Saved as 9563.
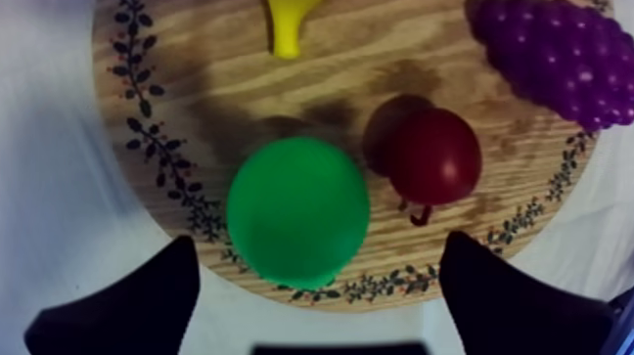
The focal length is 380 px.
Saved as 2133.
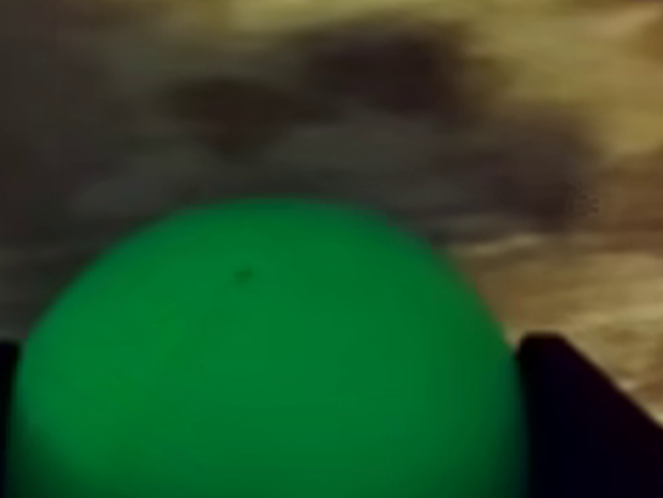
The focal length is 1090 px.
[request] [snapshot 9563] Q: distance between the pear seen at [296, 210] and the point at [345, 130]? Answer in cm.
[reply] approx 7 cm
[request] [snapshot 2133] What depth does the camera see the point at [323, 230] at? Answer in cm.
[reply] About 12 cm from the camera.
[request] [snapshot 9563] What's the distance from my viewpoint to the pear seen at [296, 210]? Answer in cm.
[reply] Roughly 16 cm.
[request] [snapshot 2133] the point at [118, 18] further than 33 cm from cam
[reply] No
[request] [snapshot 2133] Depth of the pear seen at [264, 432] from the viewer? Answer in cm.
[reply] Around 11 cm.
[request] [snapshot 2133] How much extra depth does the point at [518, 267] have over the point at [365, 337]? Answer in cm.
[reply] The point at [518, 267] is farther by 6 cm.
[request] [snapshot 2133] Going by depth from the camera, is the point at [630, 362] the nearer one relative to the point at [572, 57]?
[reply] No
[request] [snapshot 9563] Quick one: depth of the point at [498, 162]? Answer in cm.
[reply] Roughly 23 cm from the viewpoint.
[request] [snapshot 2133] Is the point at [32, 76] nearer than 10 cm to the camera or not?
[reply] No
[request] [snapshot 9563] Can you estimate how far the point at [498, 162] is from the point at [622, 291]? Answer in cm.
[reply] Somewhere around 33 cm.
